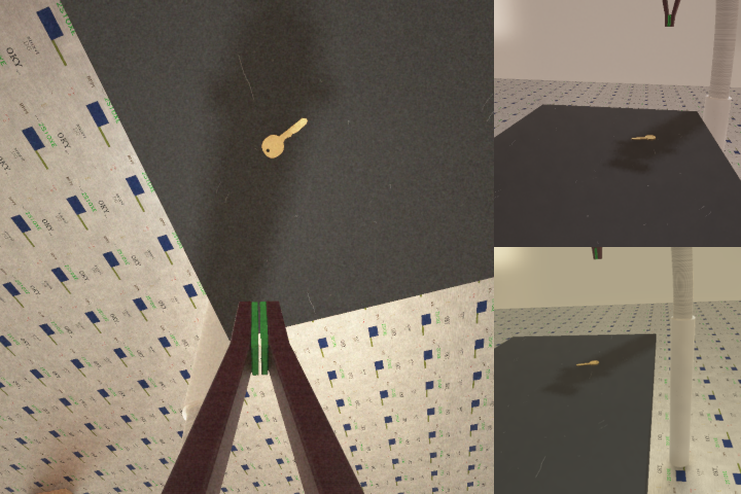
**Camera distance of the key at (x=278, y=140)? Round it.**
Close to 0.32 meters.

**Quick one: depth of the spot at pixel (x=197, y=233)? Round it.**
About 0.38 meters from the camera.

**How far does the spot at pixel (x=72, y=62) lie from the point of view of this shot? Round it.**
0.85 meters, roughly.

**i need the depth for the spot at pixel (x=306, y=226)
Round it.**
Approximately 0.37 meters.

**Can you estimate how far the spot at pixel (x=306, y=226) is from the key at (x=278, y=140)? Round it.**
Roughly 0.11 meters.

**I need to know which of the spot at pixel (x=108, y=248) and the spot at pixel (x=277, y=256) is farther from the camera.**
I'd go with the spot at pixel (x=108, y=248).

**Depth estimate for the spot at pixel (x=309, y=288), please. Round it.**
About 0.41 meters from the camera.

